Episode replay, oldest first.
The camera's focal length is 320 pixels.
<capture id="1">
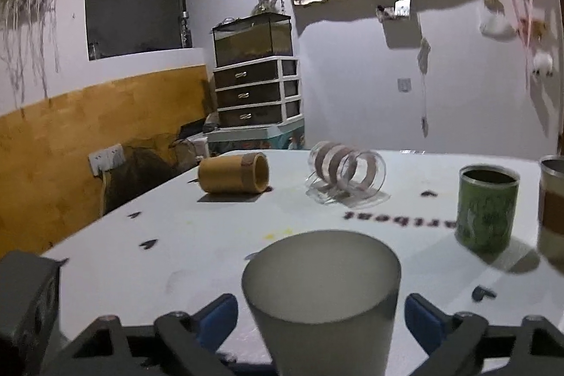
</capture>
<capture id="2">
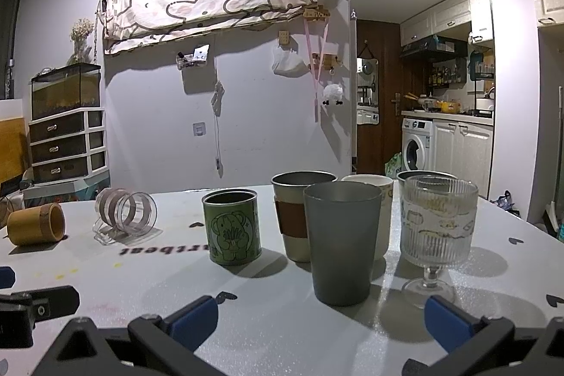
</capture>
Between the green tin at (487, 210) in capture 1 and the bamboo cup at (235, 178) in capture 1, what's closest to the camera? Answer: Pretty sure it's the green tin.
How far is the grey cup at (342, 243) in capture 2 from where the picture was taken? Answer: Somewhere near 284 mm.
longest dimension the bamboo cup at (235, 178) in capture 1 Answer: 134 mm end to end.
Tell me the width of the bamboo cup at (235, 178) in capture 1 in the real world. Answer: Something like 72 mm.
